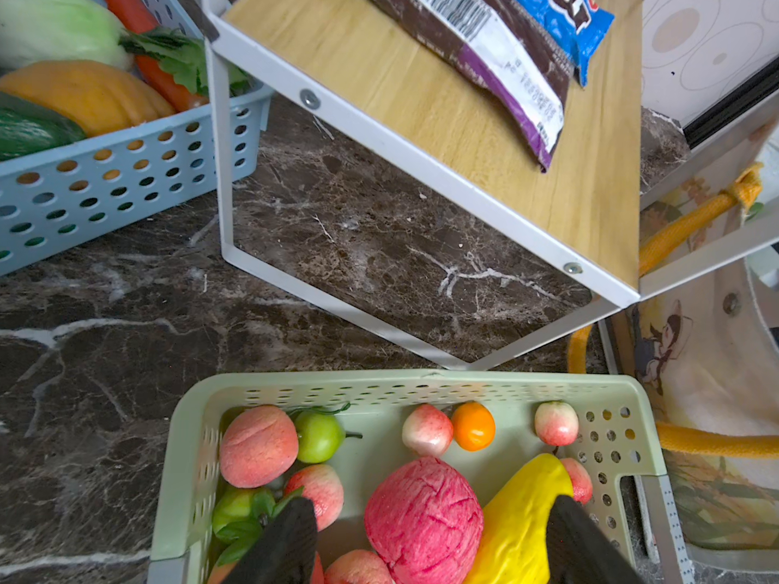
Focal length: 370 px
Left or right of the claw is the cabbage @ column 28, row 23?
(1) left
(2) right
(1)
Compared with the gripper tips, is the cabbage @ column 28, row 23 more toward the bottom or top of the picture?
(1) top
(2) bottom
(1)
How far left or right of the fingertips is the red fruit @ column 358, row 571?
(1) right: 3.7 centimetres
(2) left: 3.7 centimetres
(2)
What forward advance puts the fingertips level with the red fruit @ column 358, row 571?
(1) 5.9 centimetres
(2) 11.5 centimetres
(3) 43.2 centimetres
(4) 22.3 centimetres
(1)
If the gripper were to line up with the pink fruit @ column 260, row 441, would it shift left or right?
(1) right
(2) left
(2)
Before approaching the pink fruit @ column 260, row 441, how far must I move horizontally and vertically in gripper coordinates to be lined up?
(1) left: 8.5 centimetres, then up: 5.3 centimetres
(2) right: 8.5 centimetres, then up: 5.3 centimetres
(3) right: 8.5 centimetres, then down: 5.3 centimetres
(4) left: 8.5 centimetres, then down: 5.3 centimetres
(4)
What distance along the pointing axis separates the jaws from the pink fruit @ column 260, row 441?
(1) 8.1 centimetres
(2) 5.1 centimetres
(1)
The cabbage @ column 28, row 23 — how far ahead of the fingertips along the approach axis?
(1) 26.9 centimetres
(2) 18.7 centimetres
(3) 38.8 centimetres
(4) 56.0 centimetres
(2)
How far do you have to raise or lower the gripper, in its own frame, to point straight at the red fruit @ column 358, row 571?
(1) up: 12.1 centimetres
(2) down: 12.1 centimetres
(2)
